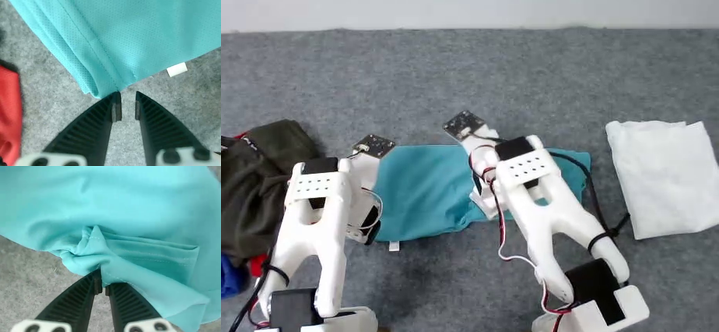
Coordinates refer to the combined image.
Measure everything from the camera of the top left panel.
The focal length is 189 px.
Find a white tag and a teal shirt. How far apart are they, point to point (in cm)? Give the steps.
White tag: pixel (177, 69), depth ≈ 14.1 cm
Teal shirt: pixel (137, 20), depth ≈ 12.2 cm
Offset across the image ≈ 4.5 cm
Depth offset = 14.1 − 12.2 = 1.9 cm
Distance = √(offset across the image² + depth offset²) = √(4.5² + 1.9²) = 4.9 cm
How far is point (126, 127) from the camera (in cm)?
16.2
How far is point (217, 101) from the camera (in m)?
0.162
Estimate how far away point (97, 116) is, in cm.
10.3
